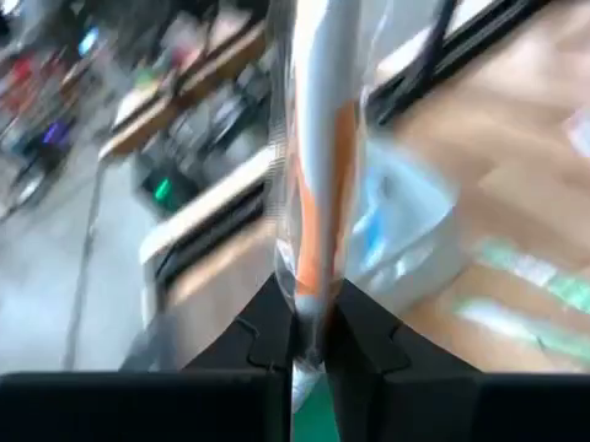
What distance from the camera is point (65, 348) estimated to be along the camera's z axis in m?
2.430

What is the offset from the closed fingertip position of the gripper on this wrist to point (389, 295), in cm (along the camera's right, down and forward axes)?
(7.7, 4.6, 24.4)

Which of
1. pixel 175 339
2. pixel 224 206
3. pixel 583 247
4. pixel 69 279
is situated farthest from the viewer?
pixel 69 279

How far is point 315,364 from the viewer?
91 mm

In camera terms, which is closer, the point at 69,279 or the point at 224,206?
the point at 224,206

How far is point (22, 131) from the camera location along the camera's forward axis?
14.940ft

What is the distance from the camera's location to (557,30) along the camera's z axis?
57.0 cm

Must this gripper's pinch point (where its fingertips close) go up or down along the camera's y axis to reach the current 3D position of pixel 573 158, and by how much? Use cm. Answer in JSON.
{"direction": "up", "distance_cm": 8.2}

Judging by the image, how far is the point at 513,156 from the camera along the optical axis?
0.449 m

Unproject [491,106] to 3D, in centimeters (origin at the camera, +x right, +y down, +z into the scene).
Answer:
(25.5, -15.0, 52.9)

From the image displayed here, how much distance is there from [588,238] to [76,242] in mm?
4003

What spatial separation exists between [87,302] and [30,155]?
2971 mm

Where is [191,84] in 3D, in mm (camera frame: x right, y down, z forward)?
(-431, -566, 1630)

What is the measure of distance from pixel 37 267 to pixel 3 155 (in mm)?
1820

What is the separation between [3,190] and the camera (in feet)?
15.520

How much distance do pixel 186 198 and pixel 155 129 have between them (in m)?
0.366

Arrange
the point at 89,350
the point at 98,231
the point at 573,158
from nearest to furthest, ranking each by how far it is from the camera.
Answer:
the point at 573,158 → the point at 89,350 → the point at 98,231

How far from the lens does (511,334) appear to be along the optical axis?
12.62 inches

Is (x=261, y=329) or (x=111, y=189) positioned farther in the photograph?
(x=111, y=189)

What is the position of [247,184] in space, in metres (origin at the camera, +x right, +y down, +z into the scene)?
(-0.084, -0.063, 0.698)

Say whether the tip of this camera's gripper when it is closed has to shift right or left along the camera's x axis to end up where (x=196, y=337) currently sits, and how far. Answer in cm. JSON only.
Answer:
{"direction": "left", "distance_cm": 13.4}

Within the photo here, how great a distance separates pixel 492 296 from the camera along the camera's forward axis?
35.0 cm

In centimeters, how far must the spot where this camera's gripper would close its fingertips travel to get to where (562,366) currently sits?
27.1

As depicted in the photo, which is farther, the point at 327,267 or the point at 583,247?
the point at 583,247

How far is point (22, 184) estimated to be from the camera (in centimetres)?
475.8

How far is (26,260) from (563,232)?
4754 millimetres

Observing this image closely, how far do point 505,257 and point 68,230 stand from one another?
446.8 centimetres
